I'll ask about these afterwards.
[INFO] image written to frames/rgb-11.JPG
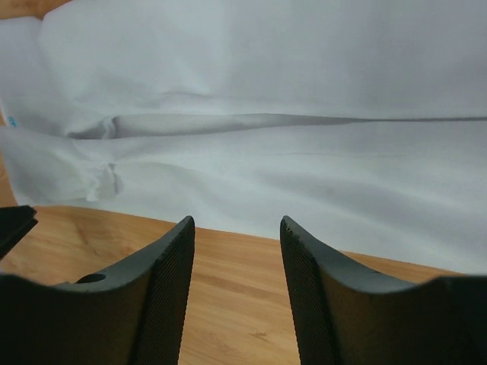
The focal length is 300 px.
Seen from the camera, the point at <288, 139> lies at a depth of 23.0 cm.
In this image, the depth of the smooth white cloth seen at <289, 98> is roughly 21.8 cm.
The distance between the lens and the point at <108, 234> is 39.2 cm.
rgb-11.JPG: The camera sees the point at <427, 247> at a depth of 21.5 cm.
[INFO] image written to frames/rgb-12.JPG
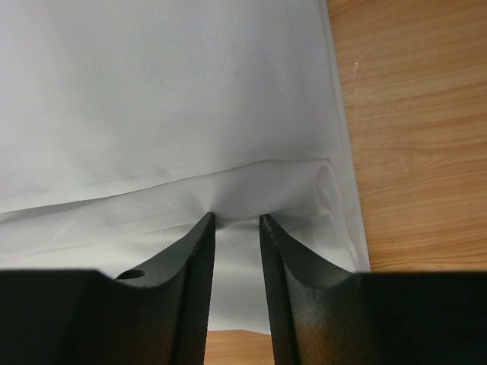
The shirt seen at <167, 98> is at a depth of 12.8 cm.
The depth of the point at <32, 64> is 13.0 cm.
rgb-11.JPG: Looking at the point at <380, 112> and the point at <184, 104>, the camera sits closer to the point at <380, 112>.
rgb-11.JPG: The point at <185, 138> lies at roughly 27.2 cm from the camera.
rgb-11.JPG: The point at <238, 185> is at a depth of 26.7 cm.
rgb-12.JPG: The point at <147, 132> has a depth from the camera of 13.8 cm.
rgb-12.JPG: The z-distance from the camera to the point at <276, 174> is 13.6 cm.
